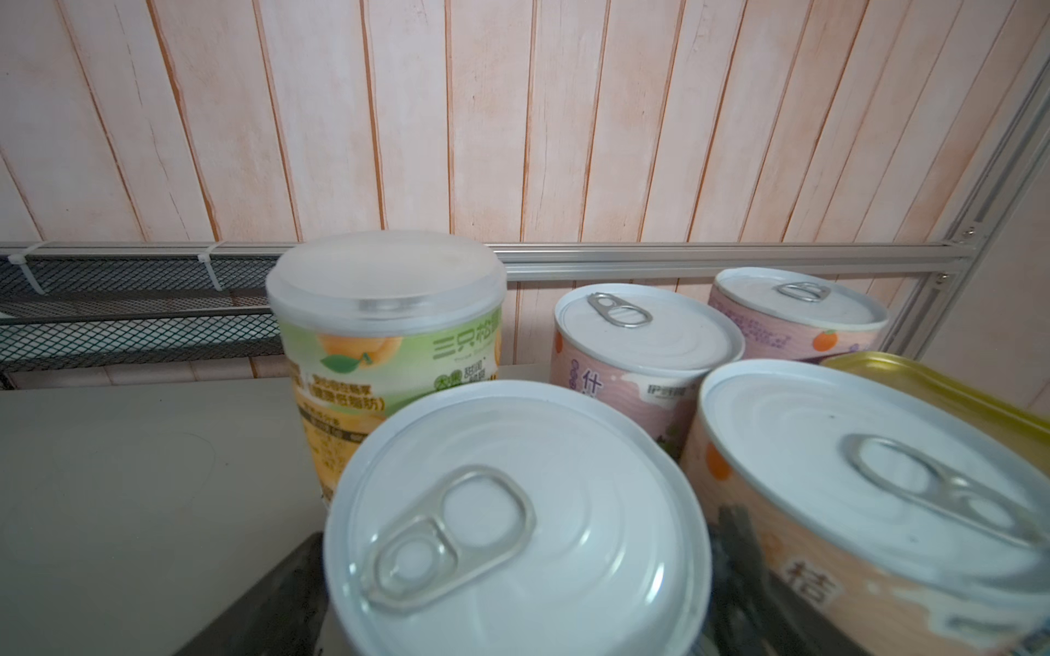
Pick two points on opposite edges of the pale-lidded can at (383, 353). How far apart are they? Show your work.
Actual span ≈ 5.8 cm
Edges: (291, 378), (500, 322)
Span in the image = √((500 − 291)² + (378 − 322)²) = 216 px
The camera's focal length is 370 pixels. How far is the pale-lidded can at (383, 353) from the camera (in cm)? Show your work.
Depth = focal length × actual span / span in the image = 370 × 5.8 / 216 = 9.9 cm
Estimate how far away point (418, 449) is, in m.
0.085
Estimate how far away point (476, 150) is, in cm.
34.7
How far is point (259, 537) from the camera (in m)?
0.131
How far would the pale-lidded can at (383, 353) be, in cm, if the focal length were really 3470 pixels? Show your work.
Depth = focal length × actual span / span in the image = 3470 × 5.8 / 216 = 93.2 cm
